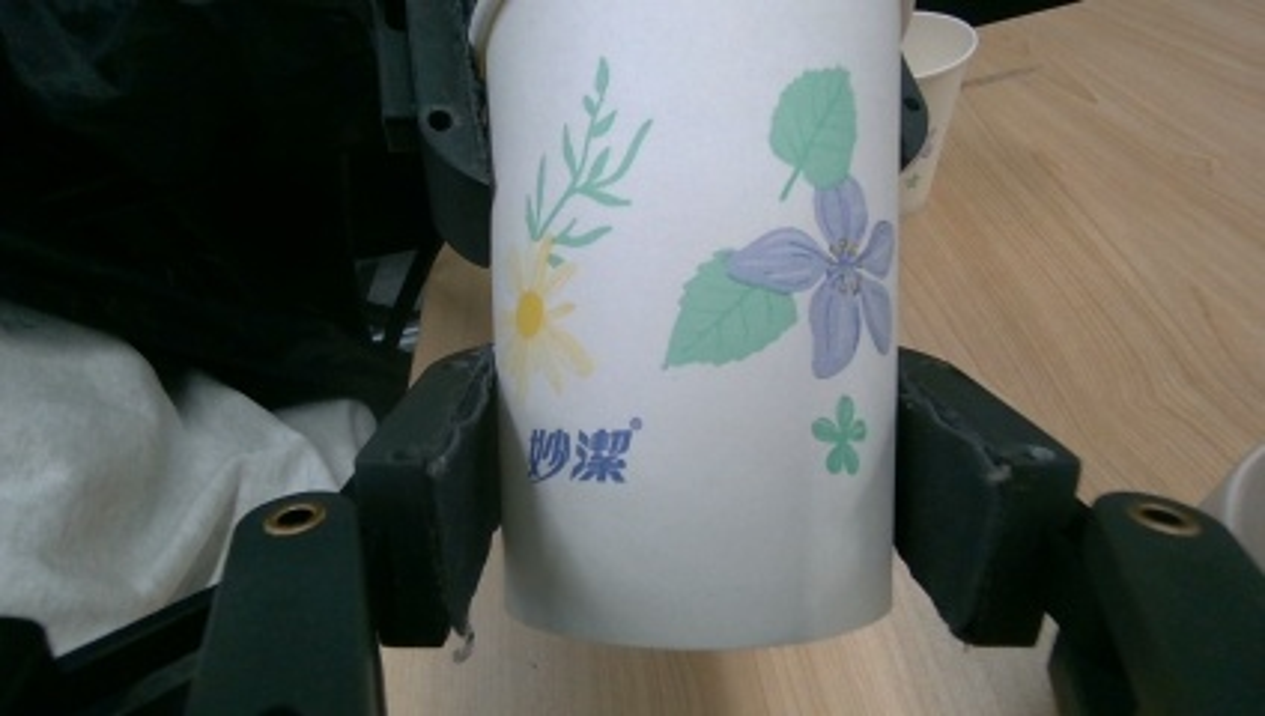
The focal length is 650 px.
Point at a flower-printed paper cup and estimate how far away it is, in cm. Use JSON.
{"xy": [696, 123], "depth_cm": 6.7}
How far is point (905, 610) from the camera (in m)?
0.21
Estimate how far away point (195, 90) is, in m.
0.26
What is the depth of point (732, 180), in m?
0.07
